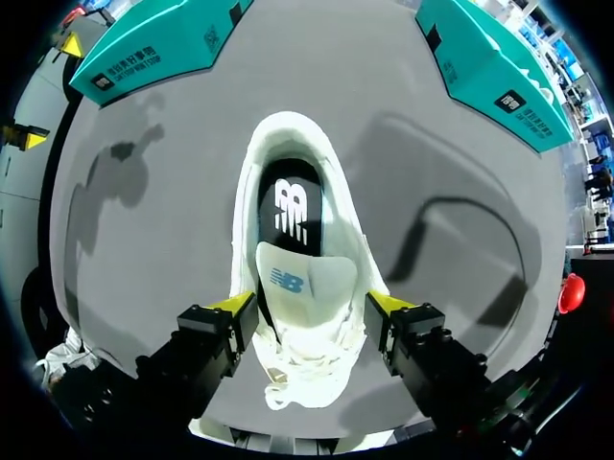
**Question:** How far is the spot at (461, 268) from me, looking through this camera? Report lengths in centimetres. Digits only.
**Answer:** 21.9

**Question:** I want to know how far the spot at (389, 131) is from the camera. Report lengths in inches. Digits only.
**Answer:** 9.0

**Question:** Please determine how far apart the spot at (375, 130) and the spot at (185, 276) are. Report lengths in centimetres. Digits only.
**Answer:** 29.9

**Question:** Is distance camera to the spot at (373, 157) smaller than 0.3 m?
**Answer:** Yes.

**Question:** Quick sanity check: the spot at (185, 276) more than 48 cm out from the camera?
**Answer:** No.

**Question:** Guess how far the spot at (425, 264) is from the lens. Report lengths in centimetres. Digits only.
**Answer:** 21.9

